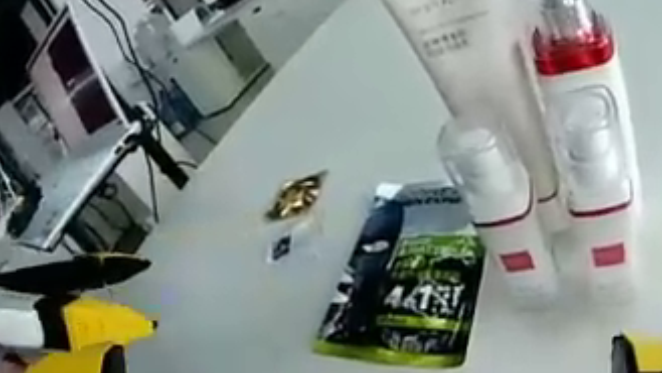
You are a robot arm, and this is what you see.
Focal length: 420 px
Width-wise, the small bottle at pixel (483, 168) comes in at 2.8 cm.
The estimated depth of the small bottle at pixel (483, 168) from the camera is 16.2 cm.
